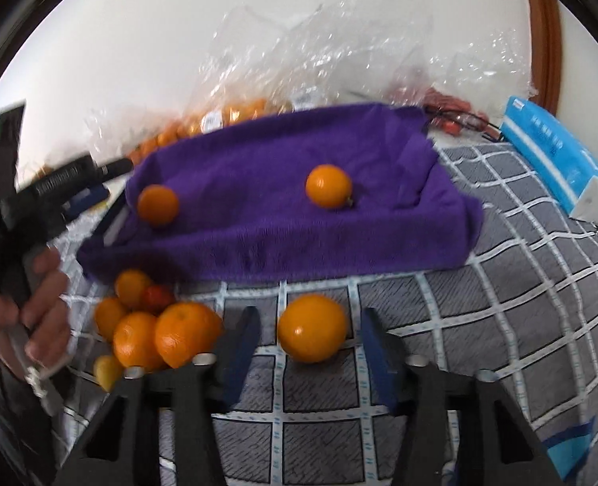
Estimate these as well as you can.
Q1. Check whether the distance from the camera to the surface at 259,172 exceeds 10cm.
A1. Yes

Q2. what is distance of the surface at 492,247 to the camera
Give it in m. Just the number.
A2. 0.128

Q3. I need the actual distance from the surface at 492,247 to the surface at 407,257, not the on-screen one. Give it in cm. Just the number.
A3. 6.8

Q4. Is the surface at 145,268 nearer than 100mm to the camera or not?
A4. No

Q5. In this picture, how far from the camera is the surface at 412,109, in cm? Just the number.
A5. 25.2

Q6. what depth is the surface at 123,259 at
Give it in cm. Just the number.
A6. 15.6

